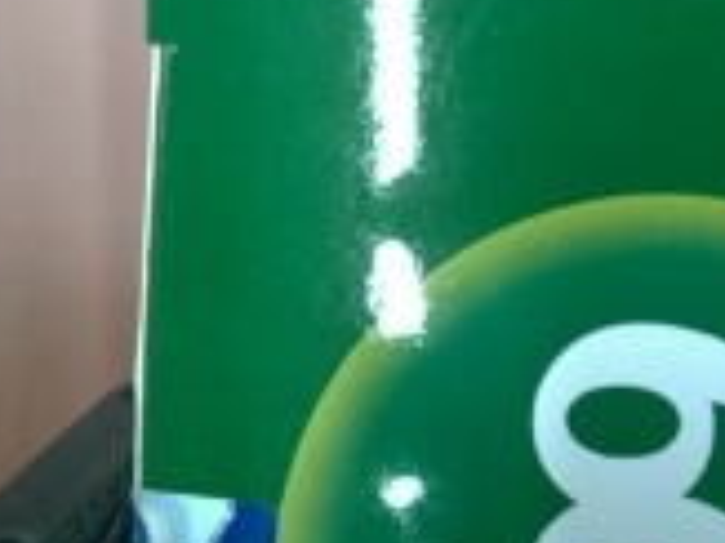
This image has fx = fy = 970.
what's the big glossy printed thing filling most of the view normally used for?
packaging, holding a product
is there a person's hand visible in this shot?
no, no hand in view
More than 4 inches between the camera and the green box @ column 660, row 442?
nope
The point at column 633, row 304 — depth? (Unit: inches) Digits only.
2.7
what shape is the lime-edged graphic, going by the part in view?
round, part of a circle
